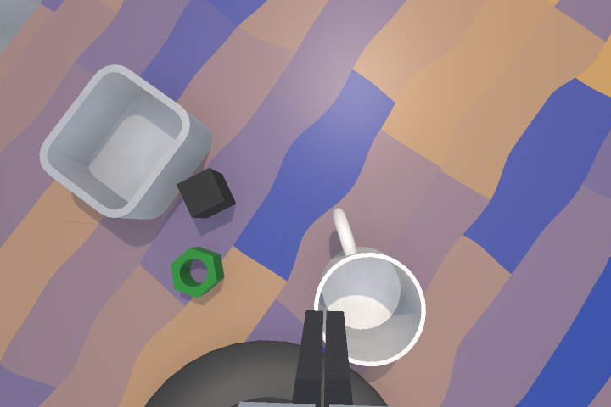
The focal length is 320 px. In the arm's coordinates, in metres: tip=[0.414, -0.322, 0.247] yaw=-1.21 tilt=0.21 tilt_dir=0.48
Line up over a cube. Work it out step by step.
Cube: at (206, 193)
Spot straight below the gripper: (331, 271)
Gap right in the picture: about -0.108 m
Gap up in the picture: about 0.067 m
Picture right, in the arm's axes = (cos(yaw), sin(yaw)) = (cos(-1.21), sin(-1.21)) = (0.353, -0.936)
Picture up, in the arm's axes = (-sin(yaw), cos(yaw)) = (0.936, 0.353)
Move = gap right * picture right + gap up * picture up = -0.108 * (0.353, -0.936) + 0.067 * (0.936, 0.353) = (0.025, 0.125) m
Target = tip + move = (0.414, -0.322) + (0.025, 0.125) = (0.439, -0.197) m
Length of the move = sqrt(0.025^2 + 0.125^2) = 0.127 m
Lined up before moving (within 0.02 m)? 0.127 >= 0.02, so no
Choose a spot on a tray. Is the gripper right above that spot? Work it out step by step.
Tray: at (125, 146)
Spot straight below the gripper: (331, 271)
Gap right in the picture: about -0.204 m
Gap up in the picture: about 0.114 m
Picture right, in the arm's axes = (cos(yaw), sin(yaw)) = (cos(-1.21), sin(-1.21)) = (0.353, -0.936)
Picture up, in the arm's axes = (-sin(yaw), cos(yaw)) = (0.936, 0.353)
Move = gap right * picture right + gap up * picture up = -0.204 * (0.353, -0.936) + 0.114 * (0.936, 0.353) = (0.035, 0.231) m
Target = tip + move = (0.414, -0.322) + (0.035, 0.231) = (0.449, -0.091) m
Length of the move = sqrt(0.035^2 + 0.231^2) = 0.234 m
Lined up (within 0.02 m)? 0.234 >= 0.02, so no
